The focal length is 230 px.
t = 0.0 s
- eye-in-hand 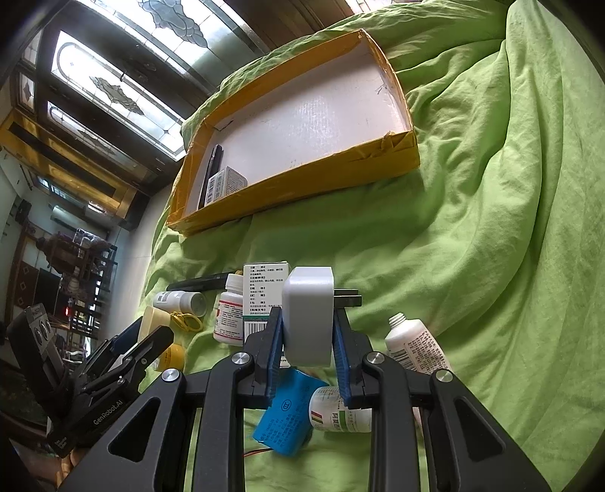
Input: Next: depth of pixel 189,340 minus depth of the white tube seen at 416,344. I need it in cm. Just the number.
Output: 12.4
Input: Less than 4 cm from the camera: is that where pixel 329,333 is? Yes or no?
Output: no
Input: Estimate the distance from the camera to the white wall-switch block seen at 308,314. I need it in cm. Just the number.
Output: 10.1
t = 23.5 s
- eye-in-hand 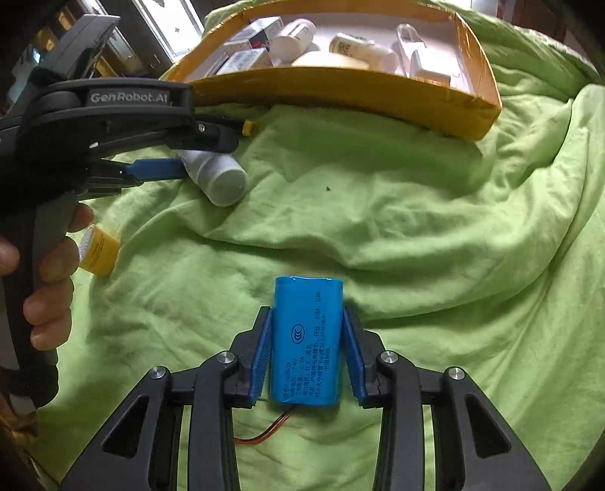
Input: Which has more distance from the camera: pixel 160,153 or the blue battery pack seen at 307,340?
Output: pixel 160,153
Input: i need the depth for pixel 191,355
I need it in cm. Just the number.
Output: 11.0
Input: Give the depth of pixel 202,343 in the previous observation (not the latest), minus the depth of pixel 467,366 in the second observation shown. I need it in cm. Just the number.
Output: 11.9
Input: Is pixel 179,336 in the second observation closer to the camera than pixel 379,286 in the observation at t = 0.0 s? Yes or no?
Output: yes
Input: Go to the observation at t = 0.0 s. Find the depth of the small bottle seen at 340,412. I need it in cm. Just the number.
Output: 11.1
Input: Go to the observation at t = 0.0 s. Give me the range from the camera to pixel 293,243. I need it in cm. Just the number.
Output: 19.3
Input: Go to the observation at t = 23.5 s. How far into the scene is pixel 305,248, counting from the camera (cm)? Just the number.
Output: 12.8
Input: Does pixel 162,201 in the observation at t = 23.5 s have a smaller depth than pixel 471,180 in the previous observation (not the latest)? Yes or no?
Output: no
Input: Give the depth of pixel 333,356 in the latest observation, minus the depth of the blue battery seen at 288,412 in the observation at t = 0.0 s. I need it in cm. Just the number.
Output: -3.6
